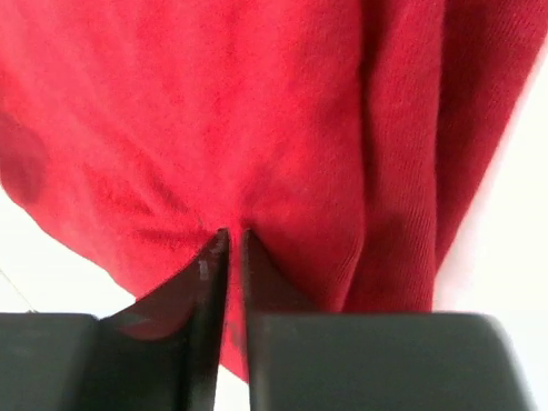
closer to camera (the spot at pixel <42, 63> vs the spot at pixel <192, 49>)	spot at pixel <192, 49>
camera-to-spot at pixel <295, 148> distance (inches)	4.3
Euclidean distance the spot at pixel <137, 119> to the spot at pixel <42, 63> (inches)	2.6
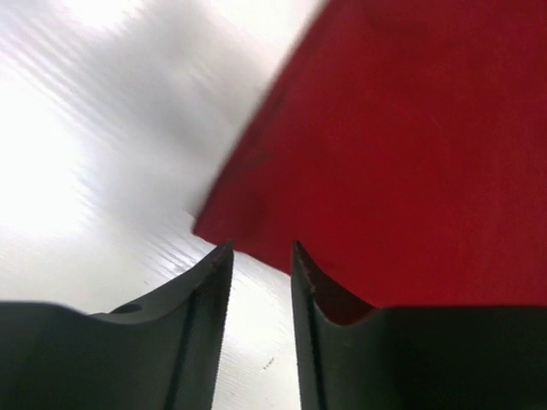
closer to camera (the spot at pixel <187, 111> vs the spot at pixel <302, 210>)	spot at pixel <187, 111>
camera-to-spot at pixel <344, 25> distance (inches)	6.7
Euclidean distance the spot at pixel <202, 27> to the spot at pixel <106, 278> (inches)	5.5
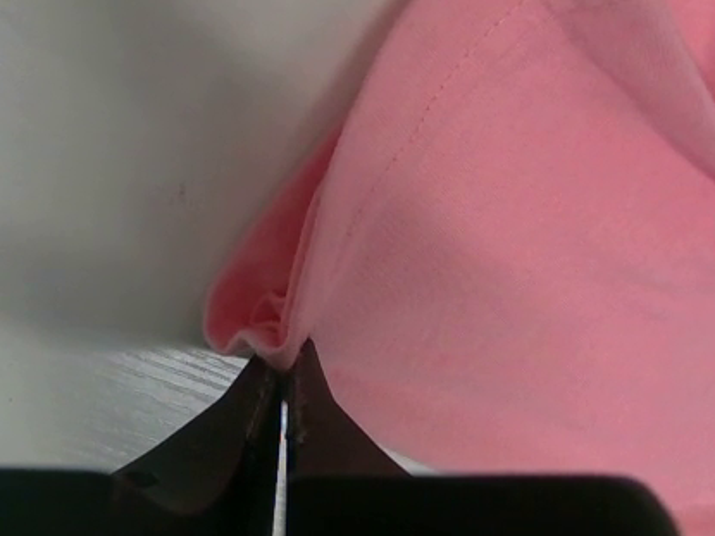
closer to camera (the spot at pixel <560, 119> vs the spot at pixel <665, 469>)	spot at pixel <560, 119>
camera-to-spot at pixel <316, 143> distance (inches)	5.2
Euclidean distance the spot at pixel <393, 14> to the spot at pixel <64, 47> (inches)	2.3
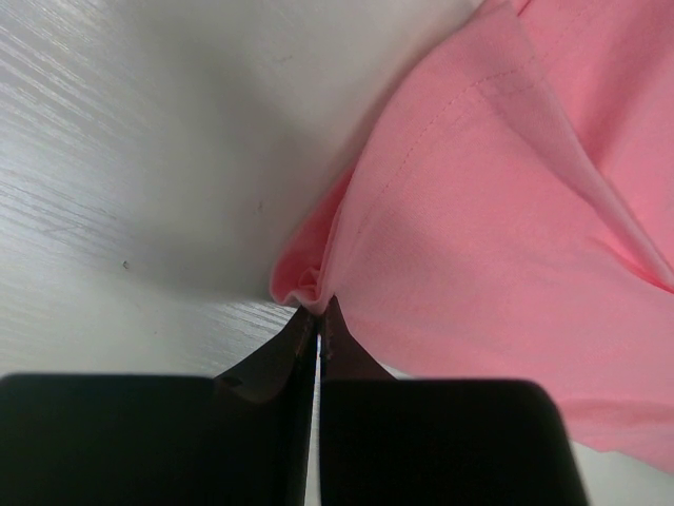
closer to camera (the spot at pixel <432, 315> vs the spot at pixel <55, 318>)	spot at pixel <55, 318>
camera-to-spot at pixel <488, 252> distance (inches)	6.4
Euclidean distance the spot at pixel <333, 90> to the spot at pixel <432, 315> (inches)	3.9
